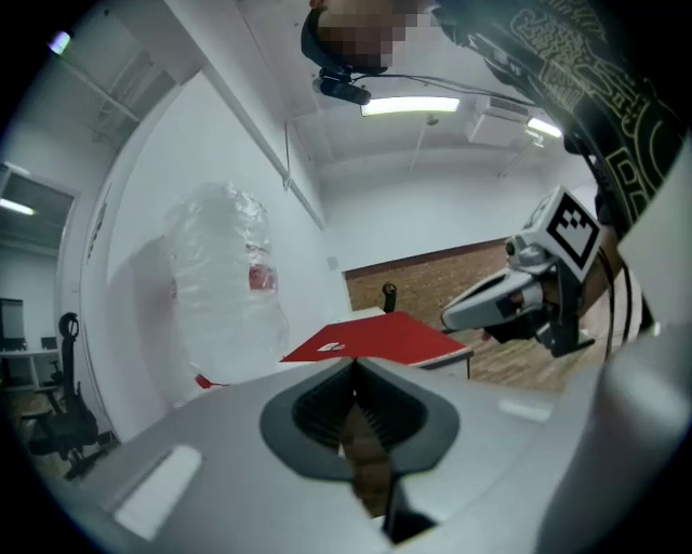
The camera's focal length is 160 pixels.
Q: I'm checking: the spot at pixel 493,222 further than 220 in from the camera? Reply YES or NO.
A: NO
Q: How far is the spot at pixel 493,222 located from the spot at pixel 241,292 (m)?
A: 3.496 m
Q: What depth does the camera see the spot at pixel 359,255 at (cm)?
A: 239.9 cm
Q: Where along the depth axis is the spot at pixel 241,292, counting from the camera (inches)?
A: 11.1 in
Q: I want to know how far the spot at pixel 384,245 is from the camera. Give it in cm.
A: 237.9 cm
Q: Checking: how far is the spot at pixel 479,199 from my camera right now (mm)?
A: 2247 mm
